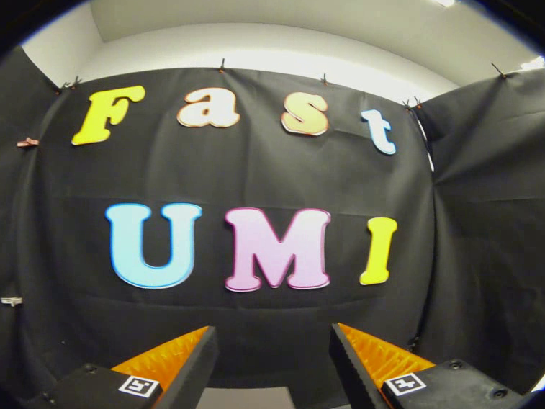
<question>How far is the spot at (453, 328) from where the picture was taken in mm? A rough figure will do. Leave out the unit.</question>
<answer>665</answer>
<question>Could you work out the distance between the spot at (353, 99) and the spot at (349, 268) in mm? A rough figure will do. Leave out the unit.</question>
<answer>895</answer>
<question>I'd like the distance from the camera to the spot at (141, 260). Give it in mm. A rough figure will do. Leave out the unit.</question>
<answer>630</answer>
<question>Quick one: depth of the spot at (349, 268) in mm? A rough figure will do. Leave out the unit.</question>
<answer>807</answer>
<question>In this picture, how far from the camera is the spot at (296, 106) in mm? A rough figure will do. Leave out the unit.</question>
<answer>894</answer>
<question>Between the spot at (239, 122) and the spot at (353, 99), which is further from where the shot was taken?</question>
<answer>spot at (353, 99)</answer>
